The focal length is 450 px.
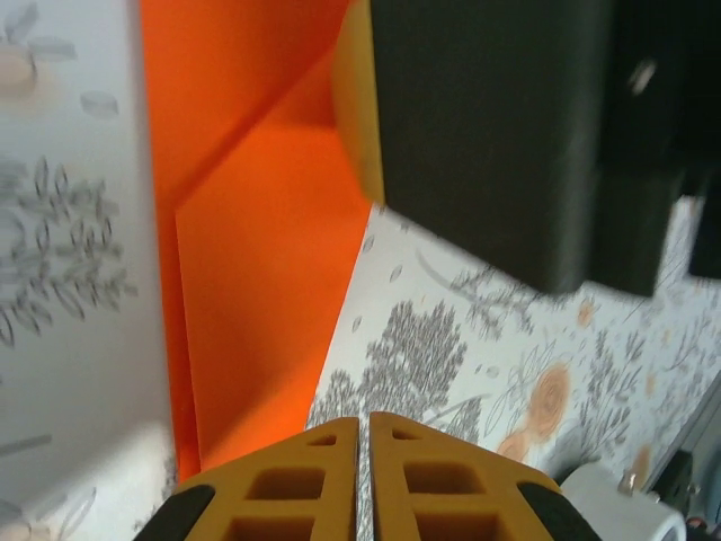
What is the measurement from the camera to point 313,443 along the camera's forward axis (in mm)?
78

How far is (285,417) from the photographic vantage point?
0.12 meters

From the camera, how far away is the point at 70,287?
0.09 m

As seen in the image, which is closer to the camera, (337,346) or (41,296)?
(41,296)

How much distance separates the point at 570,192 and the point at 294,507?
0.188ft

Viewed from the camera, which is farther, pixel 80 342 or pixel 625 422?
pixel 625 422

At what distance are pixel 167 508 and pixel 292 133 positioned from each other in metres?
0.08

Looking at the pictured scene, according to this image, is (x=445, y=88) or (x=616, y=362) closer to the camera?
(x=445, y=88)

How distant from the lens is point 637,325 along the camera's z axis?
0.29 m

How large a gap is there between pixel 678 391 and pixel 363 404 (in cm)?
36.5

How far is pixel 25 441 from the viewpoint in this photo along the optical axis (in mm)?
85

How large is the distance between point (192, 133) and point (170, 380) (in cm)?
5.6

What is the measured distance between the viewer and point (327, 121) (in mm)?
116

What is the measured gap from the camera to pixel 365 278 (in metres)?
0.14

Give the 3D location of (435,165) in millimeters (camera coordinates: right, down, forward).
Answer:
(13, -17, 73)

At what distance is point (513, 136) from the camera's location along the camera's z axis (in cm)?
6.3

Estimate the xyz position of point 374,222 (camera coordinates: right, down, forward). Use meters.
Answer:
(0.006, -0.015, 0.136)

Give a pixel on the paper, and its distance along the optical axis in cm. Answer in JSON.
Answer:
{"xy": [248, 282], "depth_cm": 10.9}
